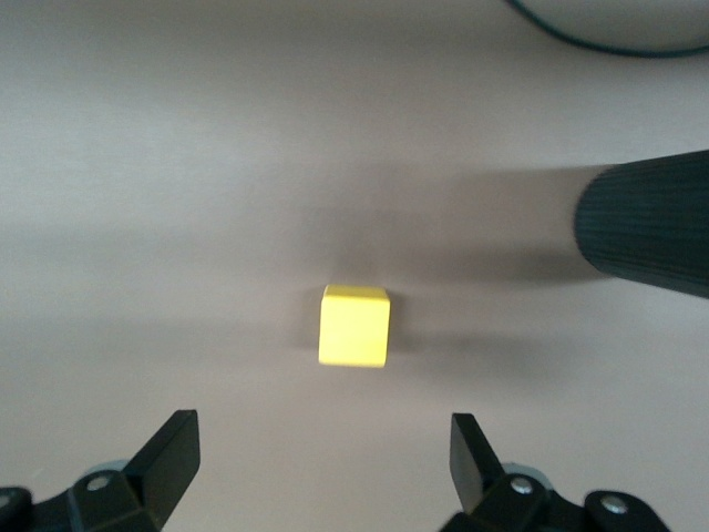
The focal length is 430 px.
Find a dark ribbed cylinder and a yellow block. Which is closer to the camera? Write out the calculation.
Dark ribbed cylinder: at (640, 224), depth: about 27.2 cm
Yellow block: at (356, 310), depth: about 30.8 cm
Comparison: 27.2 < 30.8
Answer: dark ribbed cylinder
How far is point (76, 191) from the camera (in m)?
0.342
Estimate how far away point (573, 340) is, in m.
0.373
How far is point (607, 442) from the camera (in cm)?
38.8
